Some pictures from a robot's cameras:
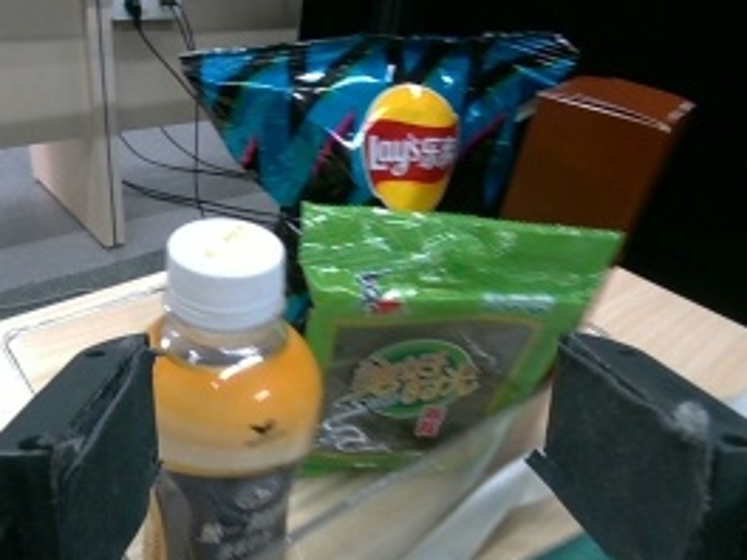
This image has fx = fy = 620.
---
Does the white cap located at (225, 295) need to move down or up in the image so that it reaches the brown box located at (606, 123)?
up
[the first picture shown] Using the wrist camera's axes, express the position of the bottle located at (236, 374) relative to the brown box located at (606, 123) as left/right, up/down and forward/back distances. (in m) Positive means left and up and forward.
(0.130, -0.089, -0.067)
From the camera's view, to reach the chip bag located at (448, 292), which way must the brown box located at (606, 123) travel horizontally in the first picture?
left
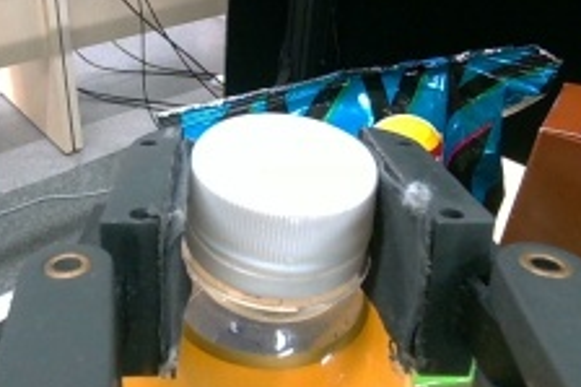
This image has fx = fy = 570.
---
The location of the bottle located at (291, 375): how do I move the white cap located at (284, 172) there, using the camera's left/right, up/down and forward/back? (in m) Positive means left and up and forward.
(-0.001, -0.031, 0.000)
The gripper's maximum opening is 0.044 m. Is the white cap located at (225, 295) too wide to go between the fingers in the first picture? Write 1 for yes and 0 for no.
0
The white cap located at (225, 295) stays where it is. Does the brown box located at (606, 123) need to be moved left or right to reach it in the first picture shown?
left
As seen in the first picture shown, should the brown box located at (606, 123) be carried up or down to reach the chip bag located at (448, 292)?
down
